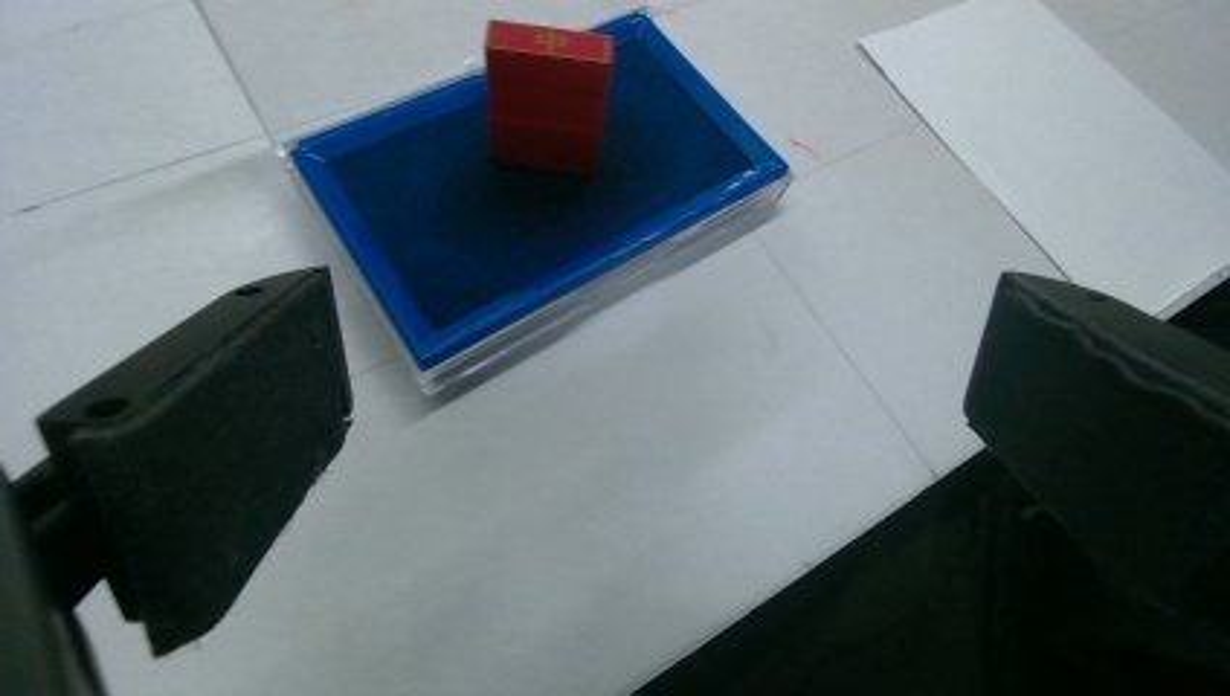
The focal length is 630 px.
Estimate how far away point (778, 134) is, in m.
0.234
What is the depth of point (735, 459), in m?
0.179
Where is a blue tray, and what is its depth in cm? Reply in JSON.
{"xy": [439, 308], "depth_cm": 17.1}
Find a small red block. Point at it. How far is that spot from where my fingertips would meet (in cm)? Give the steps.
Where the fingertips would meet: pixel (643, 321), depth ≈ 10.8 cm
Small red block: pixel (546, 97), depth ≈ 16.8 cm
Forward = object depth − fingertip depth = 16.8 − 10.8 = 6.0 cm
Right of the fingertips ≈ -2.3 cm
Down from the fingertips ≈ -6.2 cm
Straight-line distance = √(forward² + right² + down²) = √(6.0² + (-2.3)² + (-6.2)²) = 8.9 cm
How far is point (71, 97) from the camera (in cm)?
20.1
